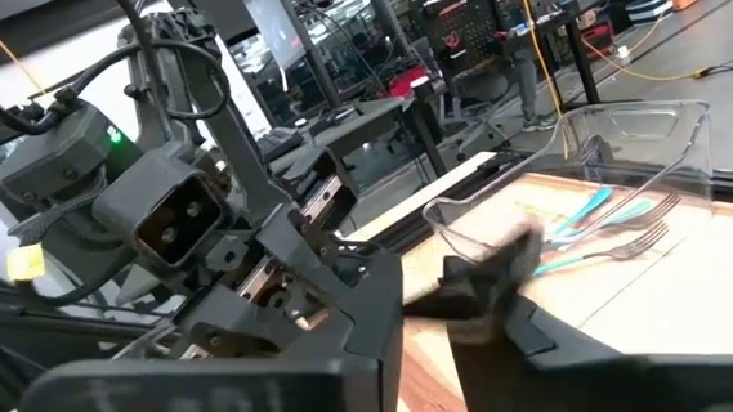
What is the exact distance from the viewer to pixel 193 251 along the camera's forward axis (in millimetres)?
236

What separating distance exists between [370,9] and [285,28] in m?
2.157

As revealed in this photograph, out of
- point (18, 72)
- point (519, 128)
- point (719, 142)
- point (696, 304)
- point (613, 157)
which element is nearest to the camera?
point (696, 304)

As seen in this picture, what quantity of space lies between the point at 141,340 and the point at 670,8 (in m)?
5.250

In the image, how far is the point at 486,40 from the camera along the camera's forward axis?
7.424 ft

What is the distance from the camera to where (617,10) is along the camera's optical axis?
13.454 feet

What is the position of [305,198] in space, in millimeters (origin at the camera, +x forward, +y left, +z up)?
(278, 39, 5)

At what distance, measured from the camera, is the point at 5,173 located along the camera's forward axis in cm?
23.6

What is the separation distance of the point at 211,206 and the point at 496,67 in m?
2.462

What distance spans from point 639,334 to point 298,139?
0.862 m

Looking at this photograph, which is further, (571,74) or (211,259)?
(571,74)

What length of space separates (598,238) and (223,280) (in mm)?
376

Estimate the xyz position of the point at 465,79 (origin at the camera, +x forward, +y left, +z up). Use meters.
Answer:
(2.308, -0.558, 0.713)

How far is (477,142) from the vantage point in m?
3.357

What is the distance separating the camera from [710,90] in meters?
2.502

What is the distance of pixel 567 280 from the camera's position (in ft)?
1.320

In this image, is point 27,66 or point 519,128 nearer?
point 27,66

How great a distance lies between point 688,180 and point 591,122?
0.481 feet

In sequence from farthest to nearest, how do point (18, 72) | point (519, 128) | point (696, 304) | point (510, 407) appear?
point (519, 128) → point (18, 72) → point (696, 304) → point (510, 407)

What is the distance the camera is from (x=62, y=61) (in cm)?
245.9

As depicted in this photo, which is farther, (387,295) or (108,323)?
(108,323)

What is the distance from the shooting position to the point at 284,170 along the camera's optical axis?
10.94 inches

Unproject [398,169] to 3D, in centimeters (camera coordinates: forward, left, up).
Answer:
(375.8, -29.4, 33.2)
